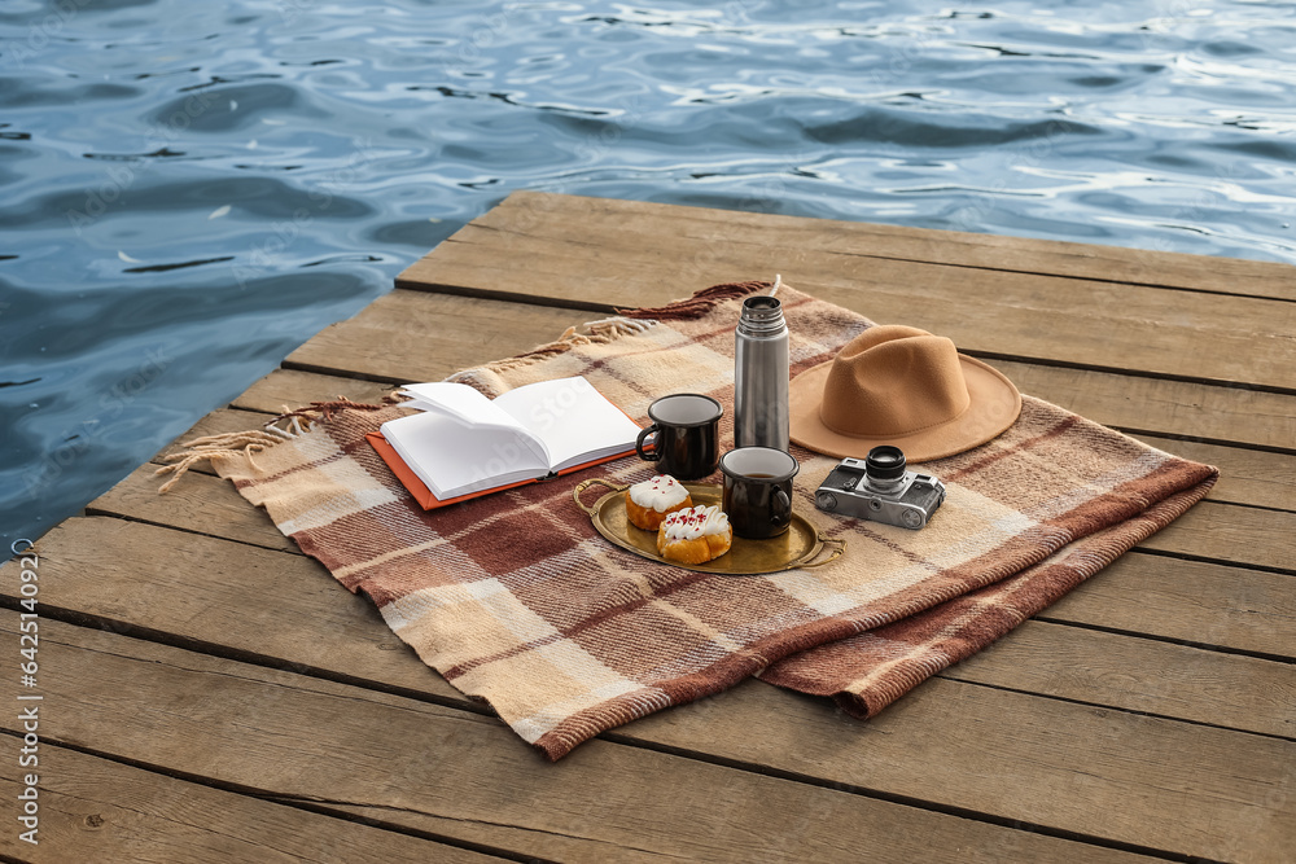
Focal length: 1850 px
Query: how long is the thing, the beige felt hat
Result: Approximately 0.34 metres
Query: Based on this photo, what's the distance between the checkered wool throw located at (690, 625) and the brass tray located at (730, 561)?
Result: Approximately 0.13 metres
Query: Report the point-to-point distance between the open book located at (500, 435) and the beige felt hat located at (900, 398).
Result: Approximately 0.58 metres
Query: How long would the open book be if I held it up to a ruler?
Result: Approximately 0.37 metres
